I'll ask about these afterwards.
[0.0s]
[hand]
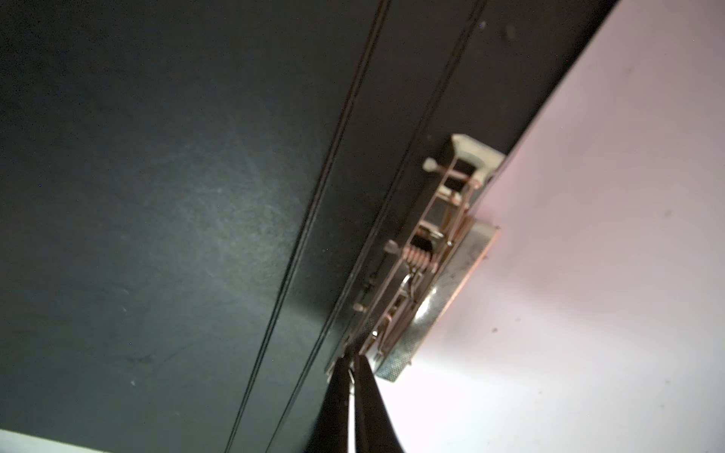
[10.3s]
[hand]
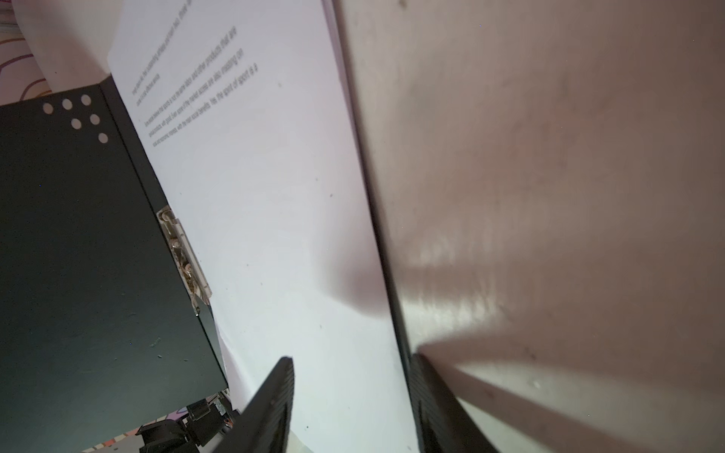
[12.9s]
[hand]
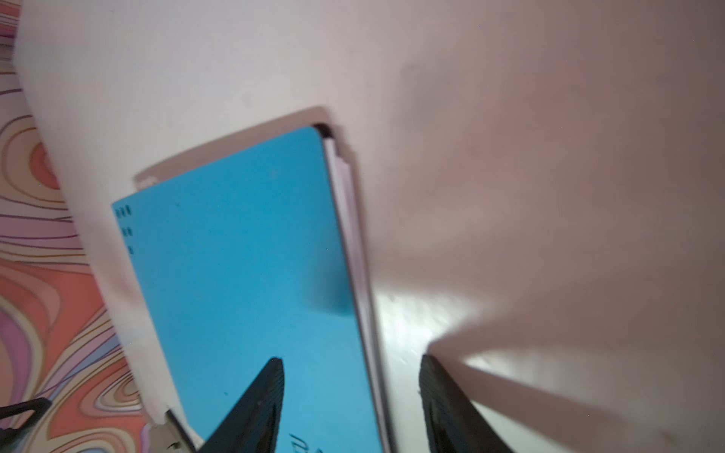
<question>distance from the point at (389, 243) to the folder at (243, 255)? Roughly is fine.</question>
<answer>Close to 78 millimetres.</answer>
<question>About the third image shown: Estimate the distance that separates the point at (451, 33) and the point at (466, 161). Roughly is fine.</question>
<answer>Just about 30 millimetres.</answer>
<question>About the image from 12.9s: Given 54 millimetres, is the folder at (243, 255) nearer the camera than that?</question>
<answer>No.</answer>
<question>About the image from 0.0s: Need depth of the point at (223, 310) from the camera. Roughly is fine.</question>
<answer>I'd estimate 92 millimetres.</answer>
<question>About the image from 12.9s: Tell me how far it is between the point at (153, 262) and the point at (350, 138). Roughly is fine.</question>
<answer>Around 194 millimetres.</answer>
